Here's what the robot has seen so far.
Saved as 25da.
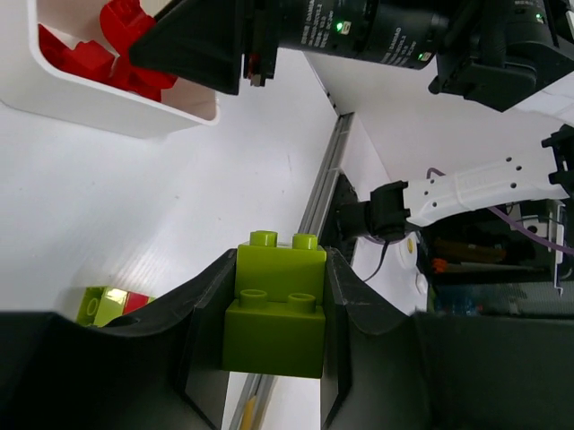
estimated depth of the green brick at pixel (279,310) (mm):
113
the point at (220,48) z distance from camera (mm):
228
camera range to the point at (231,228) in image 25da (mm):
427
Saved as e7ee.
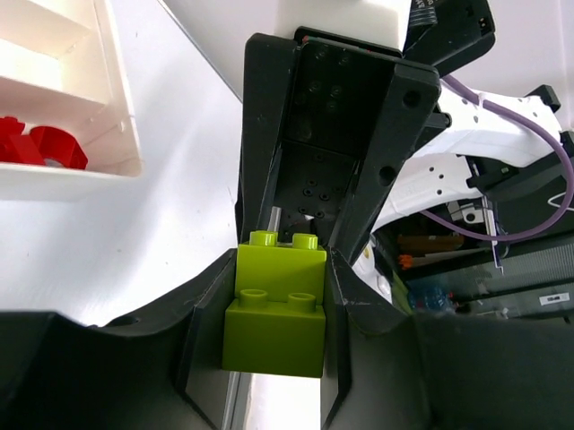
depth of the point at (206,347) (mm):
92
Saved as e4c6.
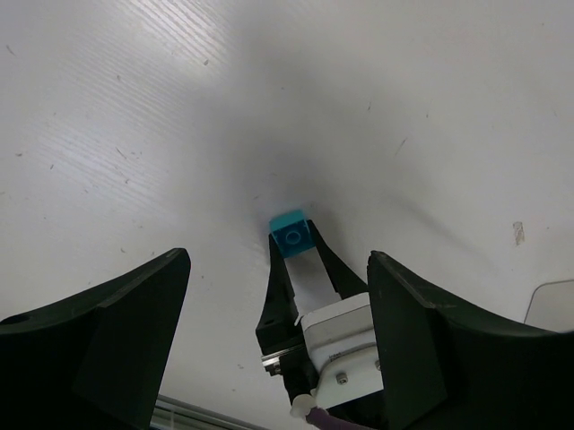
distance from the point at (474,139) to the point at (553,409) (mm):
313
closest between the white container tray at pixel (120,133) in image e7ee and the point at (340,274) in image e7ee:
point at (340,274) in image e7ee
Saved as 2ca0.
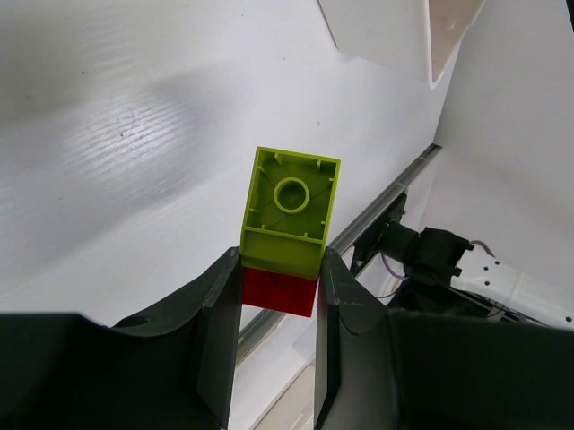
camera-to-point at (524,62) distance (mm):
603
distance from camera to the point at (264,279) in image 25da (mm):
124
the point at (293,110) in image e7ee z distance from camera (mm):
169
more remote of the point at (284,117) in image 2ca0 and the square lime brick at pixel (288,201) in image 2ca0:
point at (284,117) in image 2ca0
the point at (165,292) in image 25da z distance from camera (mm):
341
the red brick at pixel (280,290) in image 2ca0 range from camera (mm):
151
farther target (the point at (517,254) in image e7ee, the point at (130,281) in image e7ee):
point at (517,254) in image e7ee
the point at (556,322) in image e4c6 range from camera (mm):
371
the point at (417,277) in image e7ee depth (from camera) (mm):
4525
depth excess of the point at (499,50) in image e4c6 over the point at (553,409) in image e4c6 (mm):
235
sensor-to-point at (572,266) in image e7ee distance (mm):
3999
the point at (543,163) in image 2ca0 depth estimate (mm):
663
